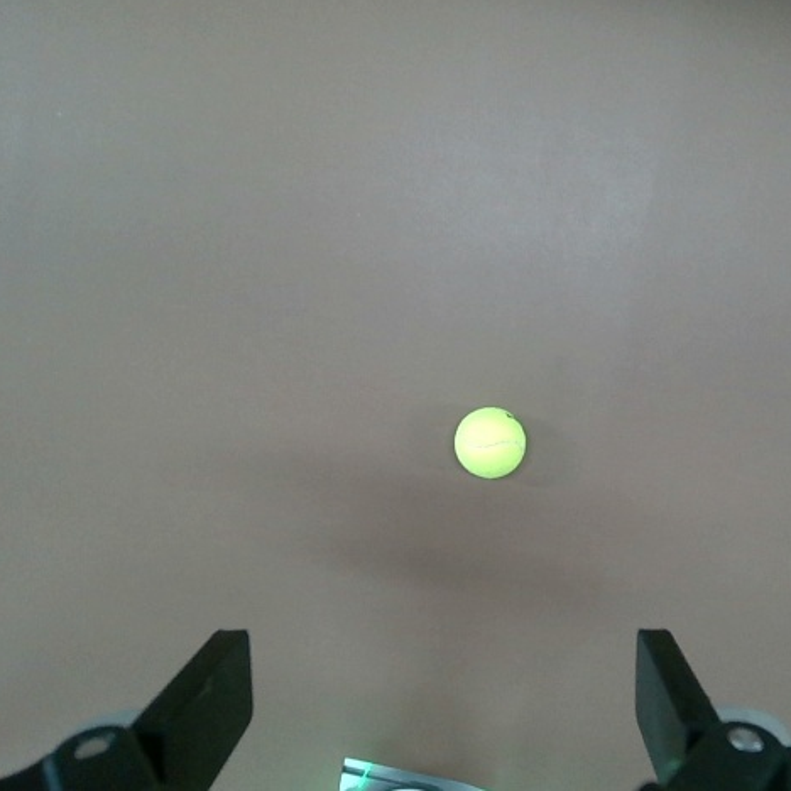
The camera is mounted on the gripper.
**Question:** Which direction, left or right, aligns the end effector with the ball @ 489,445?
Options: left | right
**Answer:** right

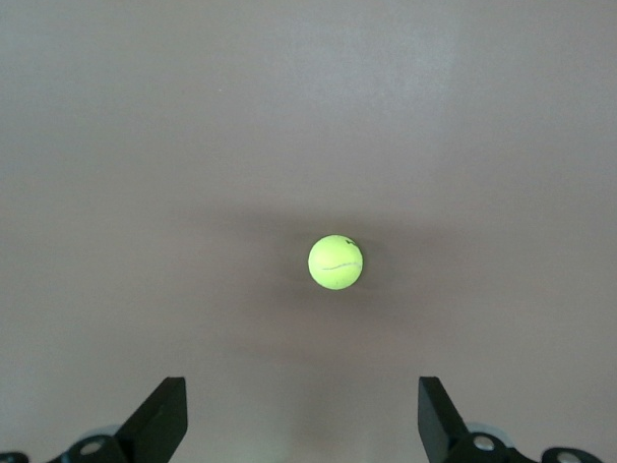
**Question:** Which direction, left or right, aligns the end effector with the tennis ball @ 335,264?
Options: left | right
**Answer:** right

